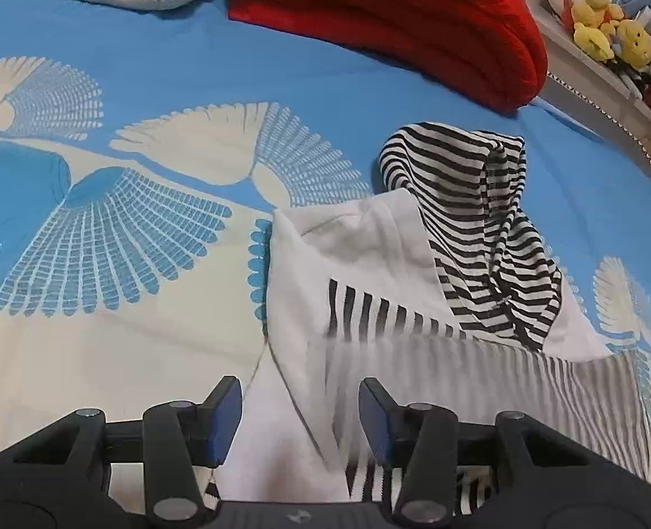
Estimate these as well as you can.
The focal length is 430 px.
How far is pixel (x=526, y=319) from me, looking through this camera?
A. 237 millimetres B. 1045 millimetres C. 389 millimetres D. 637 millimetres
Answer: C.
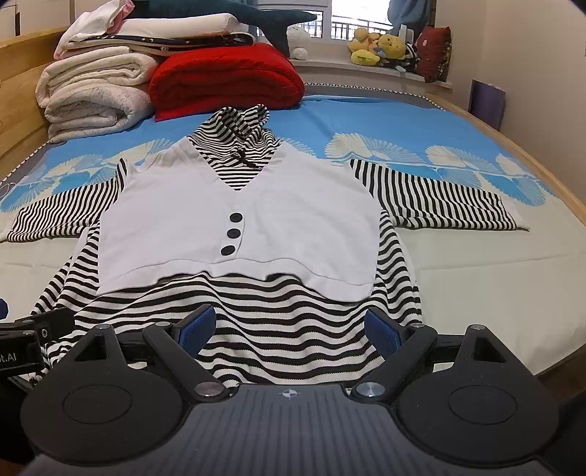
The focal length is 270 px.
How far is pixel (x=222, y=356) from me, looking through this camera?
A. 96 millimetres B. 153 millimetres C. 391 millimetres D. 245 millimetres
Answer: D.
